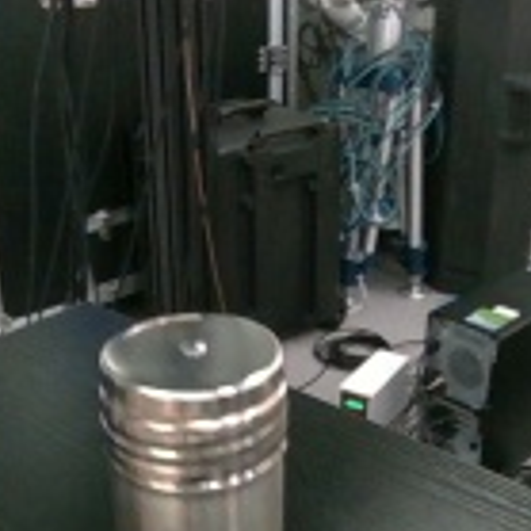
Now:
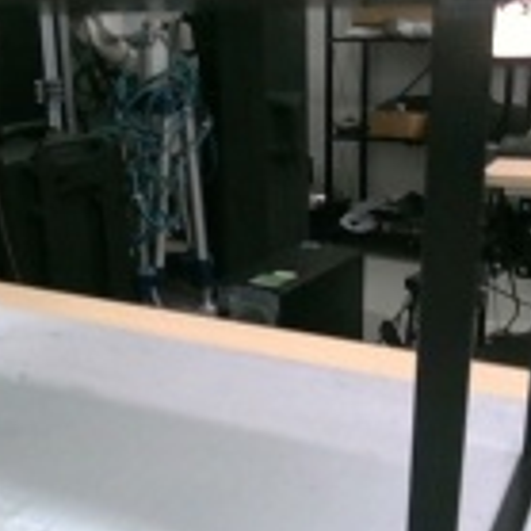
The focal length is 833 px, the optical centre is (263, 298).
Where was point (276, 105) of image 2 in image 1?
[516, 88]
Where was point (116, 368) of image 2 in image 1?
out of view
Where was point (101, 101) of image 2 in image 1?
[325, 59]
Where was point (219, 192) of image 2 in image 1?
[440, 178]
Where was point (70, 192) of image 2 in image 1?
[283, 183]
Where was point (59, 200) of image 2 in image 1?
[271, 191]
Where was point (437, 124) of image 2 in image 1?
moved
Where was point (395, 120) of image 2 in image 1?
out of view
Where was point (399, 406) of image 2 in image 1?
out of view
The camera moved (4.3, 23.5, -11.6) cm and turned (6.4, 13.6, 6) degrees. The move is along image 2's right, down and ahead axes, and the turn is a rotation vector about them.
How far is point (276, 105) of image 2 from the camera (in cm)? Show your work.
Same point in image 1: (516, 88)
Lens distortion: small
Corrected for the turn = (516, 88) rotated by (-6.4, -13.6, -6) degrees = (291, 177)
Shift in y = 177 - 105 = 72 px
Pixels from centre = 177 - 298 = -121 px
Depth = (focal length * move down - pixels from centre * move ahead) / shift = (833 * 23.5 - (-121) * (-11.6)) / 72 = (19575.5 - 1403.6) / 72 = 18171.9 / 72 = 252.4 cm
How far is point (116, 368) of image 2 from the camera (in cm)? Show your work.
Same point in image 1: out of view, so can't triangulate
Depth by eye ≈ 49.7 cm
